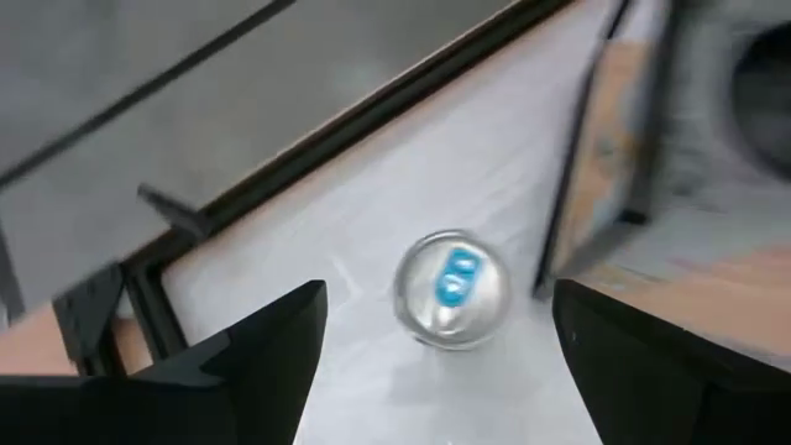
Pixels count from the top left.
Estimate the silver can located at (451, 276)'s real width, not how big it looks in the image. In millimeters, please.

The silver can located at (451, 276): about 53 millimeters.

